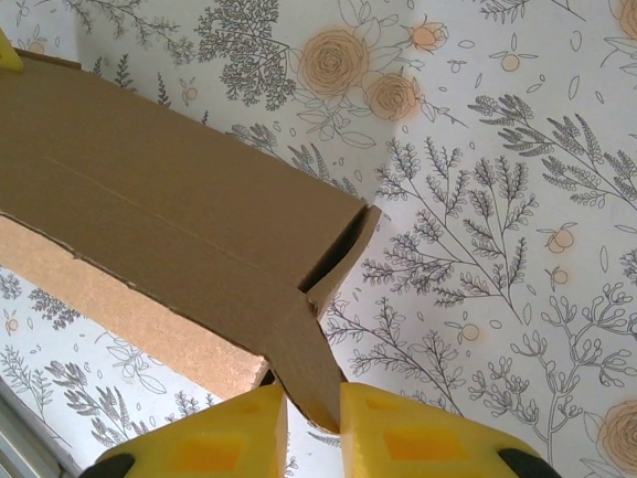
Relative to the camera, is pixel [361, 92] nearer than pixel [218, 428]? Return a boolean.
false

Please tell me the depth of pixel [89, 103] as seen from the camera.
~19.2 cm

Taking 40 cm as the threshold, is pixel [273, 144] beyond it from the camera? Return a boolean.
false

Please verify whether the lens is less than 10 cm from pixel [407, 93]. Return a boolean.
false

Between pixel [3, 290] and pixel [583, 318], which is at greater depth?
pixel [3, 290]

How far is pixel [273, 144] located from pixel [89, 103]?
~10.3 cm

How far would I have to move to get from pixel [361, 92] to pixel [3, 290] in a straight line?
~27.9 cm

